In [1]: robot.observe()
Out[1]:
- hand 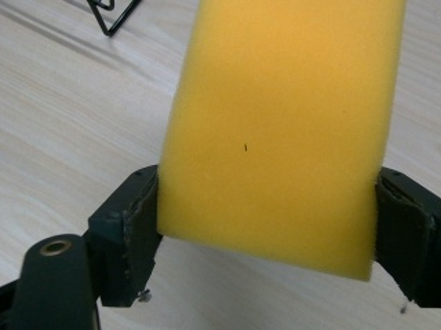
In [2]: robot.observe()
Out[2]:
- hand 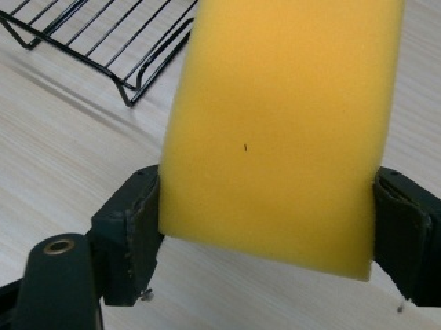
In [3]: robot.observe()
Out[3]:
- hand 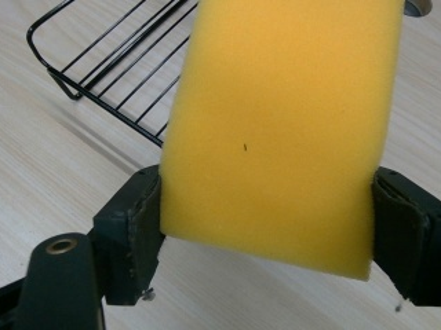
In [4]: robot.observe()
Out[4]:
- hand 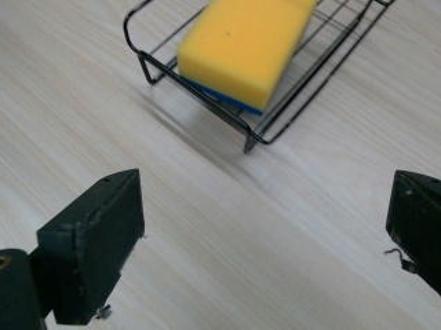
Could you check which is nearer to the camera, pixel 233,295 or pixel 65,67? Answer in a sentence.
Pretty sure it's pixel 233,295.
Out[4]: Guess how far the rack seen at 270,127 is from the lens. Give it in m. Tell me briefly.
Somewhere near 0.256 metres.
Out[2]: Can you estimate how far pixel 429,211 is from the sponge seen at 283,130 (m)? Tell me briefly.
Roughly 0.043 metres in a straight line.
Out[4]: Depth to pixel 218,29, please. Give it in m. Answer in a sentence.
The depth is 0.206 metres.
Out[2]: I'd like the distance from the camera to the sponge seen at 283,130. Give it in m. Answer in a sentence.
It's about 0.089 metres away.
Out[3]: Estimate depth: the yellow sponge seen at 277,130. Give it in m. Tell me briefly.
0.090 metres from the camera.
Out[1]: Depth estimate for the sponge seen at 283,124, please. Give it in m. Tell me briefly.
0.090 metres, roughly.
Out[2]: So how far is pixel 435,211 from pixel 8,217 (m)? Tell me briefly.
Just about 0.248 metres.
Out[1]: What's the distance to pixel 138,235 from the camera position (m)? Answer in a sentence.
The camera is 0.077 metres from pixel 138,235.
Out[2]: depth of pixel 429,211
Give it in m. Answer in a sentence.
Its depth is about 0.067 metres.
